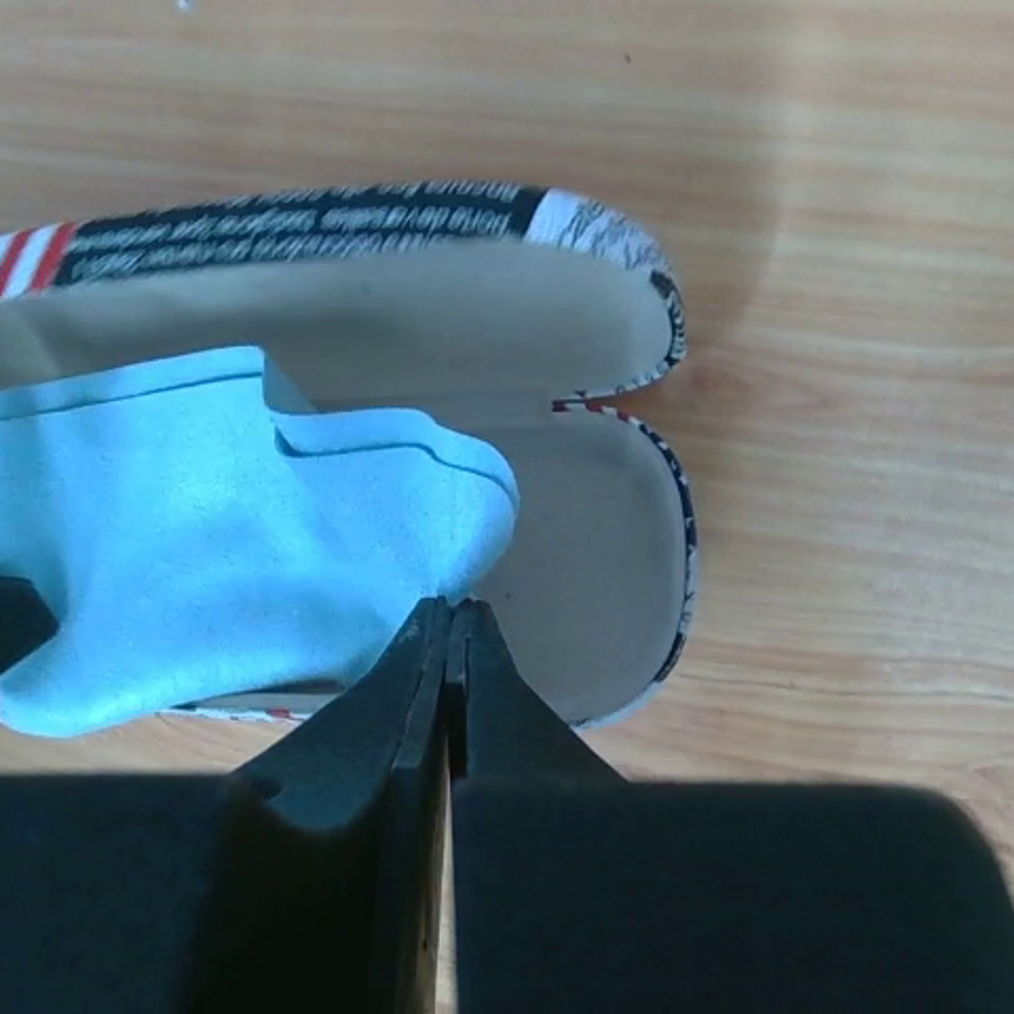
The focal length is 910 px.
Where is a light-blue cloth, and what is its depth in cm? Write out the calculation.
Position in the image: (229, 533)
Endpoints: (211, 352), (272, 687)
Apparent size = sqrt((272 - 211)^2 + (687 - 352)^2) = 341 px
Actual size: about 6.0 cm
Distance = focal length * actual size / apparent size = 910 * 6.0 / 341 = 16.0 cm
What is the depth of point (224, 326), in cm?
14.4
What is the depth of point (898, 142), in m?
0.15
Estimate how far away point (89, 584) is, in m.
0.17
